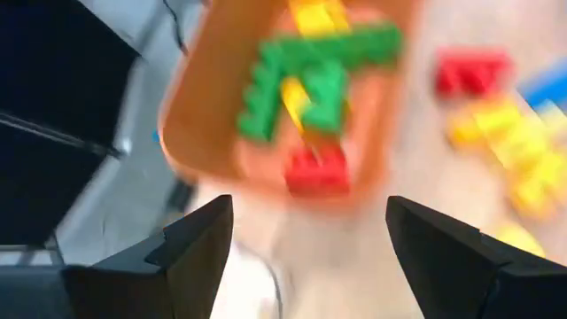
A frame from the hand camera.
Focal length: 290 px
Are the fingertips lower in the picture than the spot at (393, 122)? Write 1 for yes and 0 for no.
1.
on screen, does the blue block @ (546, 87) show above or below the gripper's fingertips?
In the photo, the blue block @ (546, 87) is above the gripper's fingertips.
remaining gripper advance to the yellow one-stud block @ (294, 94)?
It's 21.4 centimetres.
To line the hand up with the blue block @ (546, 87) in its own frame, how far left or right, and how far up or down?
It's 24.6 centimetres right and 2.9 centimetres up in the gripper's frame.
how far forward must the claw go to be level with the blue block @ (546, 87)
I'd say 19.4 centimetres.
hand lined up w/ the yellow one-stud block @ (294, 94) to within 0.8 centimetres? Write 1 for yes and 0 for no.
0
